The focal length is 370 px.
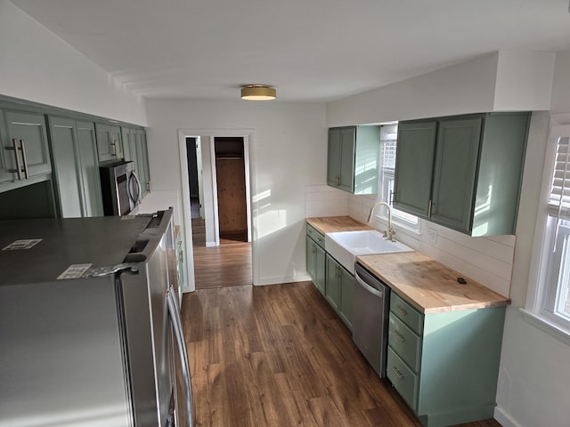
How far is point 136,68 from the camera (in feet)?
7.88

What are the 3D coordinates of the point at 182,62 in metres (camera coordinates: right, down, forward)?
(-0.63, -0.93, 2.26)

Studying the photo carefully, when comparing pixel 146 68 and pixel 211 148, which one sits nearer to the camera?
pixel 146 68

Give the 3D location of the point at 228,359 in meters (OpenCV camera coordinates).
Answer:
(-0.52, 1.35, 3.39)

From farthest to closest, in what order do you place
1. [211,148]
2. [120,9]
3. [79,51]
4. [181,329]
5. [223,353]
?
1. [211,148]
2. [223,353]
3. [79,51]
4. [120,9]
5. [181,329]

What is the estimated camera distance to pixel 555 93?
6.84 ft

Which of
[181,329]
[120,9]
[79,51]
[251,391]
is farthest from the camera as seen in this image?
[251,391]

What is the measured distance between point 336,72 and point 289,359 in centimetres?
248

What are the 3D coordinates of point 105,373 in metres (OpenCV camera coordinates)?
(-0.42, 0.38, 0.87)

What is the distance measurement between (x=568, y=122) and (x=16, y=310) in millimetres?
2547

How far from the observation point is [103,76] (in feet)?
8.02

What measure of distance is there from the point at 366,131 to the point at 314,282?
201 cm

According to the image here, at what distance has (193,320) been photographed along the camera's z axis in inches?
162

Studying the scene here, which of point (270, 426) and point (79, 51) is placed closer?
point (79, 51)

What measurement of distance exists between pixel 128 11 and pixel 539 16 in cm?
157

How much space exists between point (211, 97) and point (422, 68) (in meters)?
2.33

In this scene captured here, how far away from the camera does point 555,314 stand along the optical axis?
2191 millimetres

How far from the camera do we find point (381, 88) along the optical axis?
3.36 meters

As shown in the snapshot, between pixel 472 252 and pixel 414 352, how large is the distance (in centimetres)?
87

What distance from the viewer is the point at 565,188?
6.68 ft

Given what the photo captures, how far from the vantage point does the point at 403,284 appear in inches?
106

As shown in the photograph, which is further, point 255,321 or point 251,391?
point 255,321

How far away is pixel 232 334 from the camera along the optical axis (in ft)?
12.5
